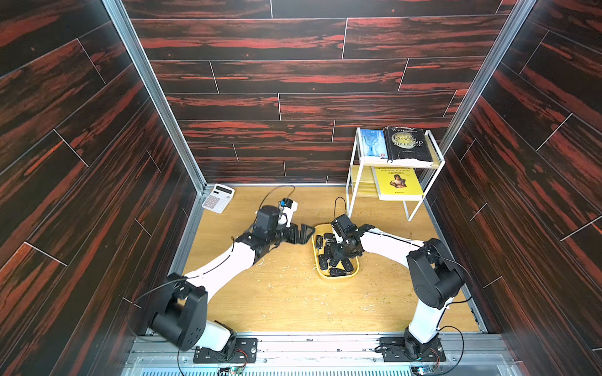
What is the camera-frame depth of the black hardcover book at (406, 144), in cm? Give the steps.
True size ≈ 16.0 cm
Edge pixels: (385, 144), (427, 143)
Size in pixels = √((427 − 385)² + (144 − 143)²) = 42 px
Focal length ≈ 230 px
Distance = focal length × true size ÷ size in pixels = 230 × 16.0 ÷ 42 = 87.6 cm
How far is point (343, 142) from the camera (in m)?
1.037
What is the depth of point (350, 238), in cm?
70.6
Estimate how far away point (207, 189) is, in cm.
125.8
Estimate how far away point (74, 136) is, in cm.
58.0
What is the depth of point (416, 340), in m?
0.642
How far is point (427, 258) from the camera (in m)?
0.544
